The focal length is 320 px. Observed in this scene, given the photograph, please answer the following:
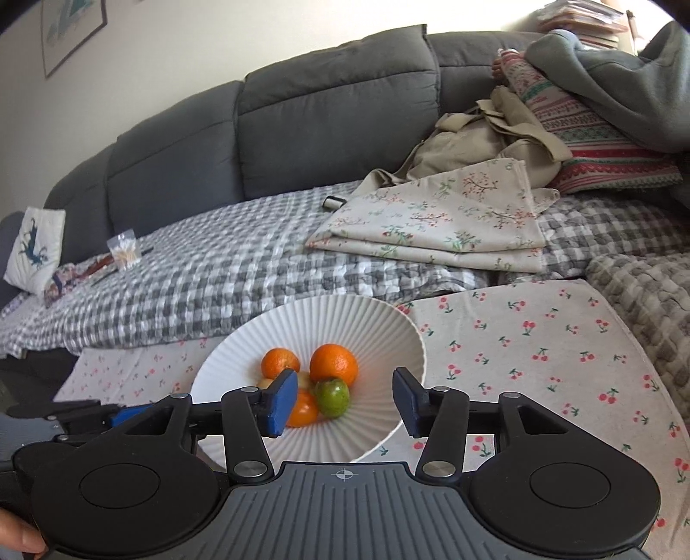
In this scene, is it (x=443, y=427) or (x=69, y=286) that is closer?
(x=443, y=427)

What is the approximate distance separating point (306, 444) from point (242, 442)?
0.592ft

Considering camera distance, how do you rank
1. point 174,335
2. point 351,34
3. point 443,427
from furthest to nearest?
1. point 351,34
2. point 174,335
3. point 443,427

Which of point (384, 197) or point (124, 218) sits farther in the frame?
point (124, 218)

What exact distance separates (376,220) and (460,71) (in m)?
0.621

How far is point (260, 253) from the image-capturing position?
18.50 inches

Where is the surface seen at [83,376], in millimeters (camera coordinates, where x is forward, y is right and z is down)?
(405, -452, 134)

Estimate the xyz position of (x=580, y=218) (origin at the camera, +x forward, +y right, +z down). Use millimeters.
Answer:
(350, 323, -111)

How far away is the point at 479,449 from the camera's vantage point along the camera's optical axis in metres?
0.206

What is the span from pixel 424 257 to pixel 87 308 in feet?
2.023

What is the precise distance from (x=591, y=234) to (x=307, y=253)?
0.395m

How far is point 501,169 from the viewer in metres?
0.426

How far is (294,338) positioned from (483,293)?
20.8cm

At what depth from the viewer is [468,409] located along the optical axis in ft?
0.270

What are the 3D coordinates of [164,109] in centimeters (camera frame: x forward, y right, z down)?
(95.7, -71.2, -74.3)

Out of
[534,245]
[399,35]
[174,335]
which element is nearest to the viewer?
[534,245]

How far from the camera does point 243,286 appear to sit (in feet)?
1.375

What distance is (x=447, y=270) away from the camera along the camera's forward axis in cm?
35.9

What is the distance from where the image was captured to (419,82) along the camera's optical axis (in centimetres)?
67.9

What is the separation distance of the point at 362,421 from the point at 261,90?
0.949m

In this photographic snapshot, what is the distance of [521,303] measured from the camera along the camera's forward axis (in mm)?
298

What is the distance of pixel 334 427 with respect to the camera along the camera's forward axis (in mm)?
242

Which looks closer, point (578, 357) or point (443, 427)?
point (443, 427)
